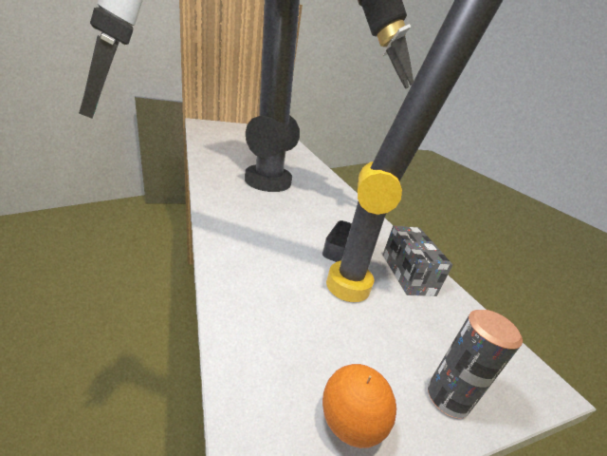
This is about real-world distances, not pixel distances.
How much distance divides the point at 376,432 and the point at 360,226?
264 mm

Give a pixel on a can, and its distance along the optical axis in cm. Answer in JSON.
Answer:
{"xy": [473, 362], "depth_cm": 32.3}

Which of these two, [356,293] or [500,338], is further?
[356,293]

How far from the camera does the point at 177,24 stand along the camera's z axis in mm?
2158

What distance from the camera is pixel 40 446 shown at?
0.99m

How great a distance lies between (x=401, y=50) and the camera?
0.61 meters

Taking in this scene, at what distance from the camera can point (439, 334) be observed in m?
0.48

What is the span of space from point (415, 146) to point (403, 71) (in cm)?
31.8

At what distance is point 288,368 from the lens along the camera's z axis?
388 millimetres

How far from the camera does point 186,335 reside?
143.5 centimetres

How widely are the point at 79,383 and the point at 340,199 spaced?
1226mm

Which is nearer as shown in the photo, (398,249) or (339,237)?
(398,249)

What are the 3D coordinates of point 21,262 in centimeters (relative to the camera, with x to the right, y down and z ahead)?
(-155.8, 19.1, 166.8)

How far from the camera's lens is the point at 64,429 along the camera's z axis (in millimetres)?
1034

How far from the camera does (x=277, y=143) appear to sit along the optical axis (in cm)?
78.3

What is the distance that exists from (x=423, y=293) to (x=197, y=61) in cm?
136.6

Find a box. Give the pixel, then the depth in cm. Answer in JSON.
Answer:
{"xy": [415, 261], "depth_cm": 53.3}

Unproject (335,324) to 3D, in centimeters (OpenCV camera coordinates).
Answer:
(4.9, 14.9, 46.6)

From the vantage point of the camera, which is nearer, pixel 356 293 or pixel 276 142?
pixel 356 293
